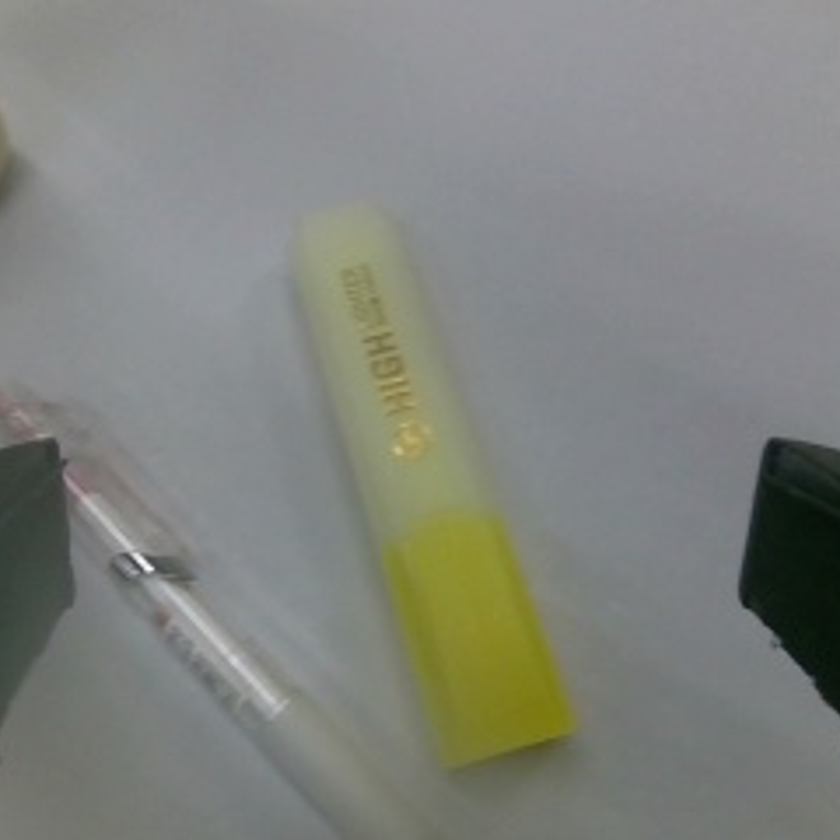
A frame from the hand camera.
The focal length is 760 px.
1. Tell me the actual length of the yellow highlighter.
11.4 centimeters
2. Estimate depth: the yellow highlighter.
12.5 centimeters
3. Would you mind estimating how wide the yellow highlighter is?
2.3 centimeters
4. Where along the depth axis is the pen located at (299,743), counting from the camera?
13.2 centimeters
